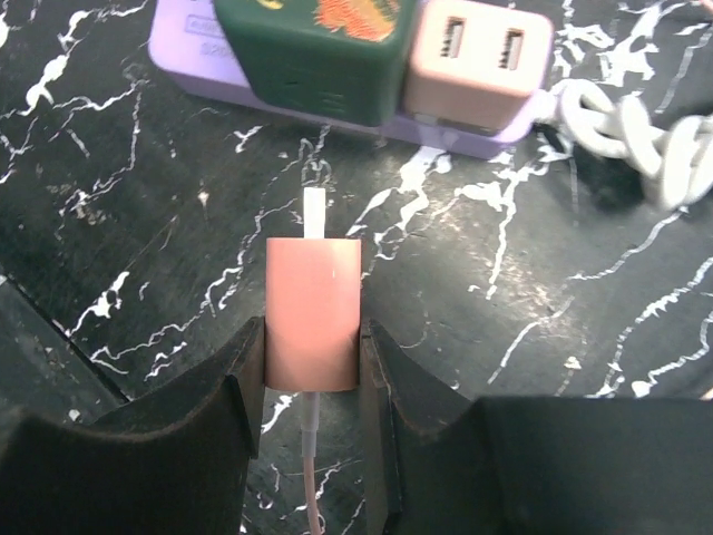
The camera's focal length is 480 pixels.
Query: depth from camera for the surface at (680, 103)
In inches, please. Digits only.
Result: 8.5
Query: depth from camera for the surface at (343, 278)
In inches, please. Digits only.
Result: 5.1
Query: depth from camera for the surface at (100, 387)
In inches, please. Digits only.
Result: 9.2
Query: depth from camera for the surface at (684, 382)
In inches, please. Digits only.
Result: 8.7
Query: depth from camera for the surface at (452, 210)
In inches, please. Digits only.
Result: 8.8
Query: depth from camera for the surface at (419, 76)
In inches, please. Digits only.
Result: 5.8
